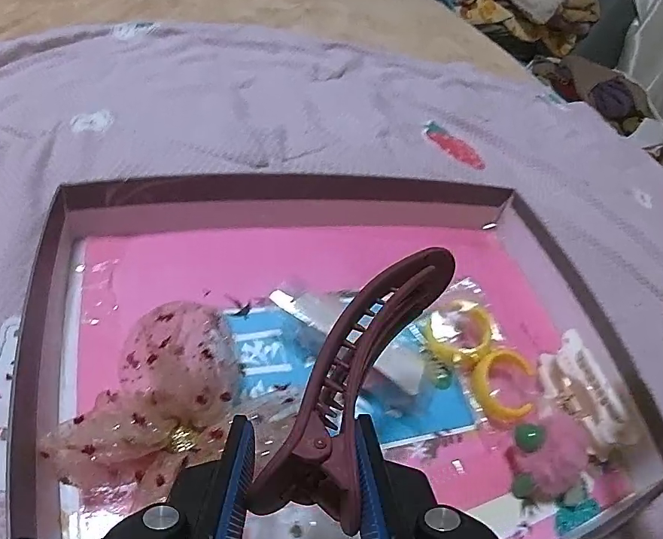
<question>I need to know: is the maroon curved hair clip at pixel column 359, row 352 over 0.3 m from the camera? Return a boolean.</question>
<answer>false</answer>
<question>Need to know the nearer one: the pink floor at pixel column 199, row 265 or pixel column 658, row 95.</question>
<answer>pink floor at pixel column 199, row 265</answer>
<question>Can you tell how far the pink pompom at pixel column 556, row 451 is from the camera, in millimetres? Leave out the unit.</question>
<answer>181</answer>
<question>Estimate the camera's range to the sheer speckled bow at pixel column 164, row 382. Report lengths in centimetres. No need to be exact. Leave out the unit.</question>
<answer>16</answer>
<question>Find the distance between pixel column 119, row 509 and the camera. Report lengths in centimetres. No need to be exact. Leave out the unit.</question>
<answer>15</answer>
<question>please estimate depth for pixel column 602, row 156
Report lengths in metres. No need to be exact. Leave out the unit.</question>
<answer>0.53</answer>
